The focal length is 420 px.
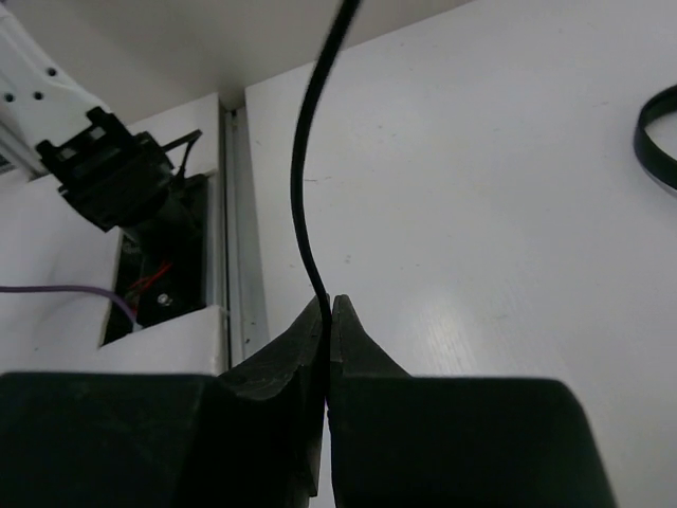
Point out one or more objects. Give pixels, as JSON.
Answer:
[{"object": "thin black cable", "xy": [299, 212]}]

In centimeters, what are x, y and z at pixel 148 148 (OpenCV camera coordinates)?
(-17.1, -8.8, 35.4)

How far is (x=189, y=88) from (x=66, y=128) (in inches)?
13.16

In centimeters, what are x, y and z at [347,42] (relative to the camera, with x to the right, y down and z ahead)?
(0.0, -31.2, 61.9)

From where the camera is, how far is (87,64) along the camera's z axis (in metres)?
0.568

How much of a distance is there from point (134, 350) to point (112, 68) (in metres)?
0.425

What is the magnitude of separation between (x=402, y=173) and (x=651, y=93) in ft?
0.833

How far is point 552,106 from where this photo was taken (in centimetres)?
43.0

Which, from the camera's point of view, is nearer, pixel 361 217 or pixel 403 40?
pixel 361 217

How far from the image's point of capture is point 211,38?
0.575 metres

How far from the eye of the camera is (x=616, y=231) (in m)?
0.325

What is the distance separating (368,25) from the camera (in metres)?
0.607

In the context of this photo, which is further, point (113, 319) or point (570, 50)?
point (570, 50)

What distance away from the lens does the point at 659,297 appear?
0.286 metres

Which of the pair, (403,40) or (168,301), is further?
(403,40)

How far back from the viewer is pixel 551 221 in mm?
346

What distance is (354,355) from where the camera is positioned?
90mm

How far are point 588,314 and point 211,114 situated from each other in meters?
0.536
